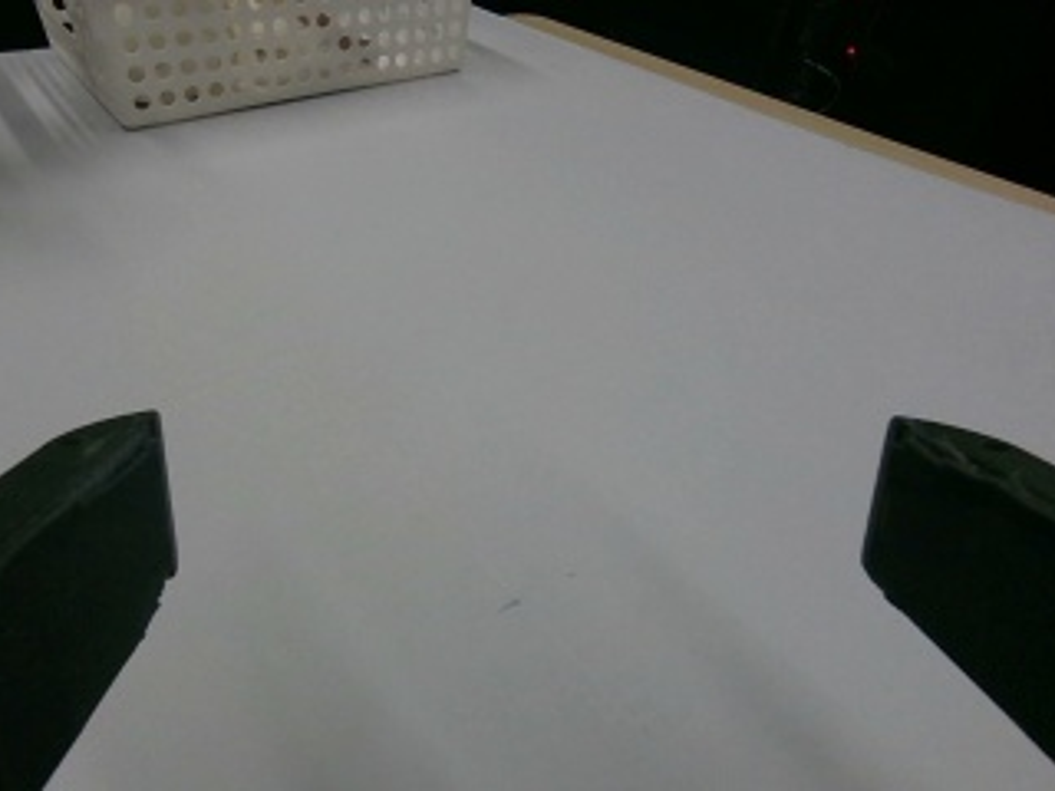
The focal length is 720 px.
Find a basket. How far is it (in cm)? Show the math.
Position in the image: (268, 51)
Opposite edges: (77, 64), (459, 64)
Span in pixels = 459 − 77 = 382 px
True span ≈ 24.0 cm
Distance = focal length × true span ÷ span in pixels = 720 × 24.0 ÷ 382 = 45.2 cm
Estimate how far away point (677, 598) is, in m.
0.188
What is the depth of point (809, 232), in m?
0.346
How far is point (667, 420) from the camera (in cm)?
24.0
